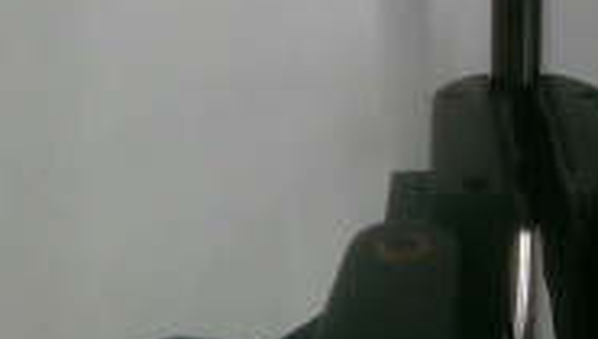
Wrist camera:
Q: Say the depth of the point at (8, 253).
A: Approx. 13.8 cm
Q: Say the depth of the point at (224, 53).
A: Approx. 12.9 cm
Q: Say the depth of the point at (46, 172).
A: Approx. 13.5 cm
